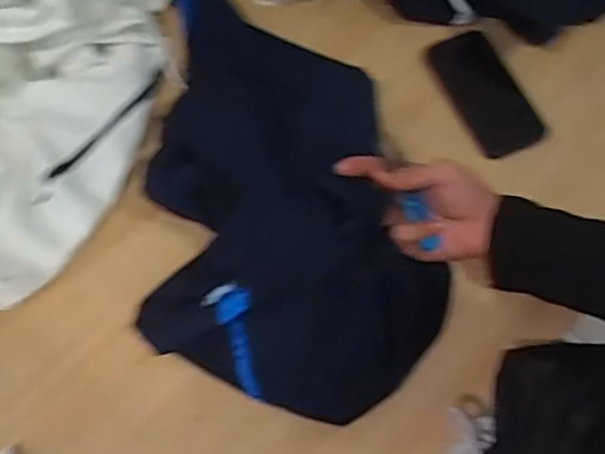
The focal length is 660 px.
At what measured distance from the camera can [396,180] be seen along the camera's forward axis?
0.600 meters

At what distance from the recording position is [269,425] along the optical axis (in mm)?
589

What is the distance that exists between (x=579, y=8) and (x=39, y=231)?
0.636m

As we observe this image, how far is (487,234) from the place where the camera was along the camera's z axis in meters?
0.628

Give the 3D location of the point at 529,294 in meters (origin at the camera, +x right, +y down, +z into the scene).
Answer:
(0.214, 0.063, 0.634)

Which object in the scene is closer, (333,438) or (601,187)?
(333,438)

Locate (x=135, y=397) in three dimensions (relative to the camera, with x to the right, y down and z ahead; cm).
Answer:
(-15.0, 15.3, 59.3)

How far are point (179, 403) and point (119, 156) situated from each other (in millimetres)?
256

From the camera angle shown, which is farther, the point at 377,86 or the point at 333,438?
the point at 377,86

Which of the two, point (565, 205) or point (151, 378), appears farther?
point (565, 205)

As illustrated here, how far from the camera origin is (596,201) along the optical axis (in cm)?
68.8

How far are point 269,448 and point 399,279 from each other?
7.47 inches

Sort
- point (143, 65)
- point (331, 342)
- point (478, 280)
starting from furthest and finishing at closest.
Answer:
point (143, 65)
point (478, 280)
point (331, 342)

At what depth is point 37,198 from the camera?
2.066 feet

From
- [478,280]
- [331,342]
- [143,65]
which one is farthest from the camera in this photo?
[143,65]

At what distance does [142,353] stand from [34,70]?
1.060 feet

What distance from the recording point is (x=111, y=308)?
0.620 metres

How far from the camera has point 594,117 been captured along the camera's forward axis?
28.37 inches

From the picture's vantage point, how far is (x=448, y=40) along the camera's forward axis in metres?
0.740

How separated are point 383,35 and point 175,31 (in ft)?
0.773

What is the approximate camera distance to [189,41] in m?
0.711

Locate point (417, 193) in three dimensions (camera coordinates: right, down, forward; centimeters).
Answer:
(10.6, -3.2, 61.6)

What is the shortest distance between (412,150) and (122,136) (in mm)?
298
